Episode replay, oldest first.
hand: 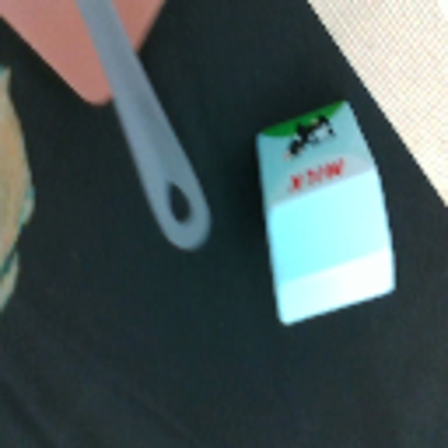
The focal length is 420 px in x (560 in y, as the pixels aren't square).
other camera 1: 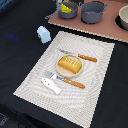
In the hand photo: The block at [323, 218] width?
The block at [323, 218] has a width of 2.0 inches.
